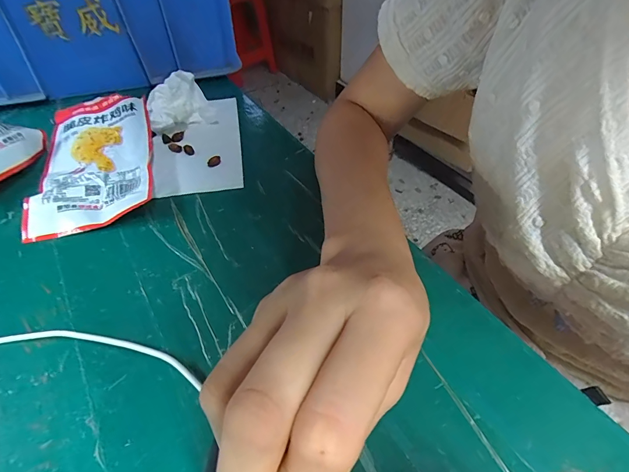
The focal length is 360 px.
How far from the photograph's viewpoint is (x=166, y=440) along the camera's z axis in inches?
7.29

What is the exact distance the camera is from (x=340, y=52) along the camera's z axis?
1615 millimetres

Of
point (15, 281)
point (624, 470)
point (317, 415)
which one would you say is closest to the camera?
point (317, 415)

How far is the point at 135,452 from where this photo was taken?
0.595ft

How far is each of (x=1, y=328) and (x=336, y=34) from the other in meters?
1.68

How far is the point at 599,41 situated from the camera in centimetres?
16.7

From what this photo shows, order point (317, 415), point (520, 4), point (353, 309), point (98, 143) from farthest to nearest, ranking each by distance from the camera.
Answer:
point (98, 143)
point (520, 4)
point (353, 309)
point (317, 415)

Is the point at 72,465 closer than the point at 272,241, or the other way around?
the point at 72,465

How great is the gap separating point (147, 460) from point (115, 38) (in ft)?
1.47

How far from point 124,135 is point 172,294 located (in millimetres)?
199

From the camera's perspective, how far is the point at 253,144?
368mm

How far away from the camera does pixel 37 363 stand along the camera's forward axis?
0.21m

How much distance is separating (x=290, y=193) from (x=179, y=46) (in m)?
0.28

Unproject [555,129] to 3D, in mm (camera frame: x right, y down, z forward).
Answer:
(133, -59, 197)

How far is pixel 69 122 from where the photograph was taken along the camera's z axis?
1.224 feet

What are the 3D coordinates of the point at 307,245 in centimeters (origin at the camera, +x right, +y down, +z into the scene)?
(-0.5, 0.7, 27.5)

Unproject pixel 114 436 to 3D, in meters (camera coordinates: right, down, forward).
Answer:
(-0.104, 0.105, 0.186)

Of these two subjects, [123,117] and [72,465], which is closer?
[72,465]

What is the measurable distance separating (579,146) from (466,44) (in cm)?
9.4

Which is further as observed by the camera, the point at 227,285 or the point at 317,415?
the point at 227,285

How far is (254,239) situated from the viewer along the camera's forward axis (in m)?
0.28

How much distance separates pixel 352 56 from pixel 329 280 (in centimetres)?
177.4

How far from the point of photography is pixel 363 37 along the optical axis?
163.4 centimetres
